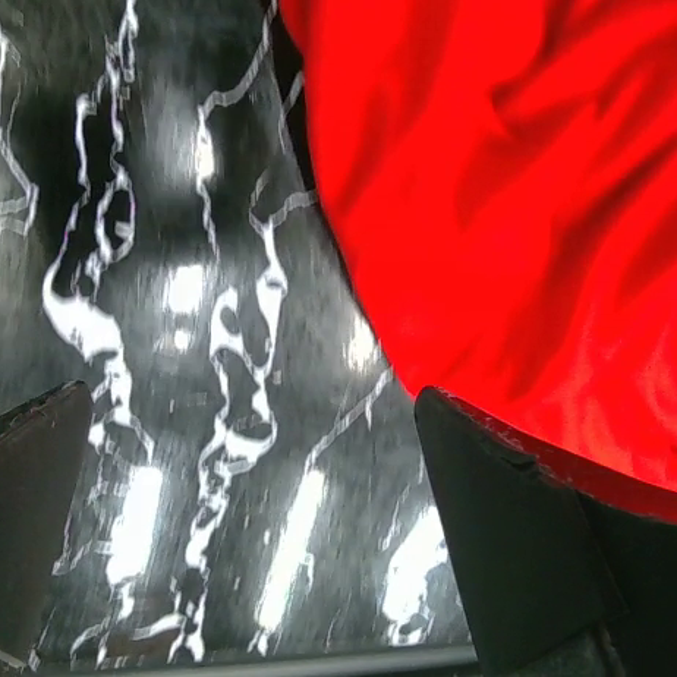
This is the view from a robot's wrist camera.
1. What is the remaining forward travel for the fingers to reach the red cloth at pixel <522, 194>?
6.7 cm
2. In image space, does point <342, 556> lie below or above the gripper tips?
below
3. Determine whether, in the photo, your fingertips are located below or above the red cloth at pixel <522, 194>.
below
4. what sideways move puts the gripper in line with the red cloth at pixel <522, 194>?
right 8.4 cm
